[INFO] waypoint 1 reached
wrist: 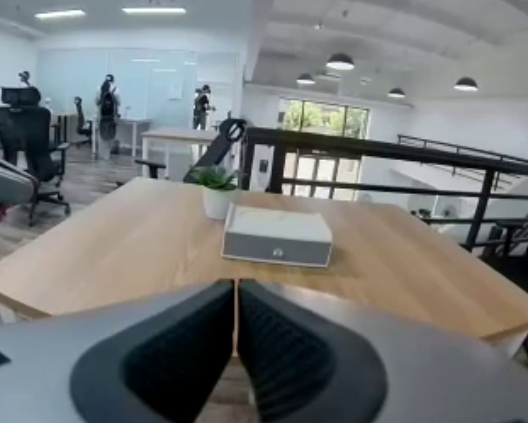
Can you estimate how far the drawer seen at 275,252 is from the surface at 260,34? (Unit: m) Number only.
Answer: 3.38
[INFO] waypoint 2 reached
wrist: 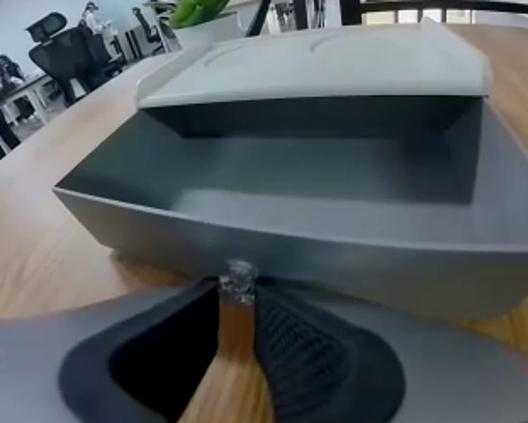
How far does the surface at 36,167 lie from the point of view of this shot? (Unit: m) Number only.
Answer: 0.29
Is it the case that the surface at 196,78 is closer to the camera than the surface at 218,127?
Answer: Yes
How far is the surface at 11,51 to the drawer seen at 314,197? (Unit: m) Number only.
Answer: 6.07
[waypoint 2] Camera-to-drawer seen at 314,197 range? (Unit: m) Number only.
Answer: 0.17
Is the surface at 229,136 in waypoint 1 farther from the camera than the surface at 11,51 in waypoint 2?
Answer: No
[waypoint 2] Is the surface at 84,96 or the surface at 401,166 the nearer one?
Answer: surface at 401,166
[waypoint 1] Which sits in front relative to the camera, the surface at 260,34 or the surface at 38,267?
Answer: surface at 38,267
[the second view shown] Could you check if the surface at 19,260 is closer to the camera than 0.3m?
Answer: Yes
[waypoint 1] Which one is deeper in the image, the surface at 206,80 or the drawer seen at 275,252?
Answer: surface at 206,80
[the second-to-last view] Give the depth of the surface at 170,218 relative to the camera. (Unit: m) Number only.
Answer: 0.74
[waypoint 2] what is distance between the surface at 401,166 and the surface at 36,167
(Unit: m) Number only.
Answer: 0.45
